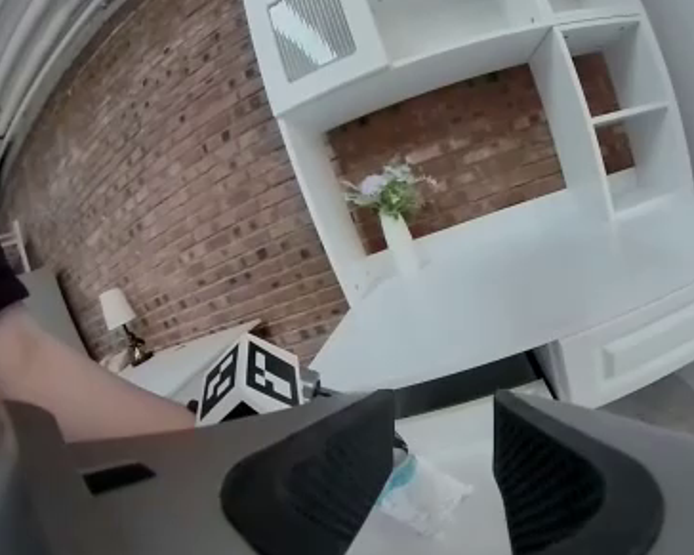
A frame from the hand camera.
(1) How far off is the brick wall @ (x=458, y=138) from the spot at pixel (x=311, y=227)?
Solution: About 61.9 cm.
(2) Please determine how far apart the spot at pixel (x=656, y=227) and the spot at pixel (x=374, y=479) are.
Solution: About 69.0 cm apart.
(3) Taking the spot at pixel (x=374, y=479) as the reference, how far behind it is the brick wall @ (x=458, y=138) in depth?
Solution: Estimated 74.0 cm.
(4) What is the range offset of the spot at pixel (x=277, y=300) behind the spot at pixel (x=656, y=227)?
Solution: Approximately 87.2 cm.
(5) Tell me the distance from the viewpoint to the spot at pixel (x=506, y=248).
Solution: 68.0 cm from the camera.
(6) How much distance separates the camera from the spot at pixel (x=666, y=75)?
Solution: The camera is 32.6 cm from the spot at pixel (x=666, y=75).
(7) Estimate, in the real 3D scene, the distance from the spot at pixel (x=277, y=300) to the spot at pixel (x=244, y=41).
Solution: The distance is about 105.2 cm.
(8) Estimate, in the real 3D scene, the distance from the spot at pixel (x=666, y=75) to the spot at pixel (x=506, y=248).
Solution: ~68.0 cm
